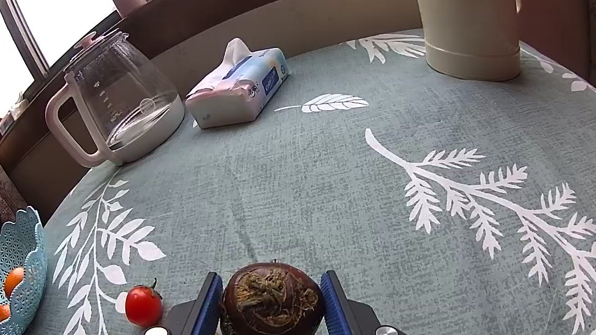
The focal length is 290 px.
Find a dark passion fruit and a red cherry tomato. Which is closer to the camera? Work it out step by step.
Dark passion fruit: at (272, 305), depth ≈ 10.1 cm
Red cherry tomato: at (144, 301), depth ≈ 16.9 cm
Comparison: 10.1 < 16.9
Closer: dark passion fruit
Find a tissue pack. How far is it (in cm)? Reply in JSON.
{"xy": [238, 88], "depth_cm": 30.6}
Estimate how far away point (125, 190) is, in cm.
33.0
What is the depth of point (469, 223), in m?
0.136
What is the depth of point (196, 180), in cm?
27.2
